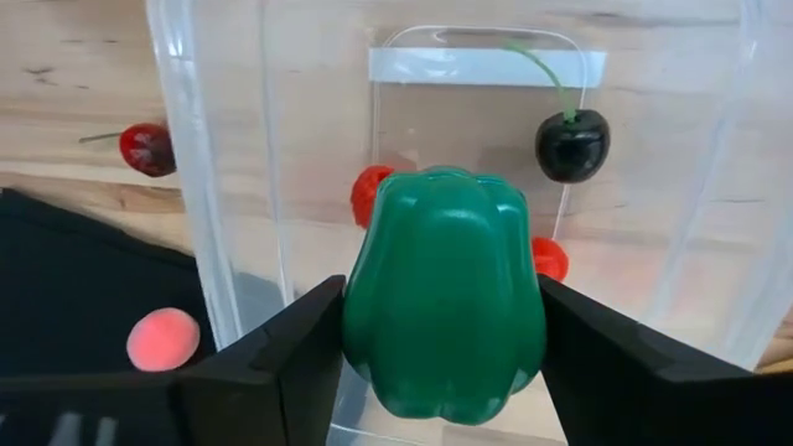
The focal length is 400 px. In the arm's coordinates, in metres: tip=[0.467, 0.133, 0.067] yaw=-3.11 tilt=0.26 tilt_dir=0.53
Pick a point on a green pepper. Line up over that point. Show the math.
Green pepper: at (444, 332)
Going straight down, the gripper lands at: (442, 293)
Gap right in the image ≈ 0.004 m
Gap up in the image ≈ 0.012 m, ignoring height (the point only appears below the landing spot because of the viewpoint)
Image right, in the arm's axes = (cos(yaw), sin(yaw)) = (cos(-3.11), sin(-3.11)) = (-1.000, -0.032)
Image up, in the arm's axes = (-sin(yaw), cos(yaw)) = (0.032, -1.000)
Move = gap right · image right + gap up · image up = 0.004 · (-1.000, -0.032) + 0.012 · (0.032, -1.000) = (-0.004, -0.012) m
New position = tip + move = (0.467, 0.133) + (-0.004, -0.012) = (0.463, 0.121) m
Length of the move = √((-0.004)² + (-0.012)²) = 0.013 m
Already lined up (within 0.02 m)? 0.013 < 0.02, so yes
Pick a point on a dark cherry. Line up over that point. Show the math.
Dark cherry: at (571, 143)
Going straight down, the gripper lands at: (442, 293)
Gap right in the image ≈ 0.034 m
Gap up in the image ≈ 0.030 m
Image right, in the arm's axes = (cos(yaw), sin(yaw)) = (cos(-3.11), sin(-3.11)) = (-1.000, -0.032)
Image up, in the arm's axes = (-sin(yaw), cos(yaw)) = (0.032, -1.000)
Move = gap right · image right + gap up · image up = 0.034 · (-1.000, -0.032) + 0.030 · (0.032, -1.000) = (-0.033, -0.031) m
New position = tip + move = (0.467, 0.133) + (-0.033, -0.031) = (0.434, 0.102) m
Length of the move = √((-0.033)² + (-0.031)²) = 0.045 m
Already lined up (within 0.02 m)? 0.045 ≥ 0.02, so no
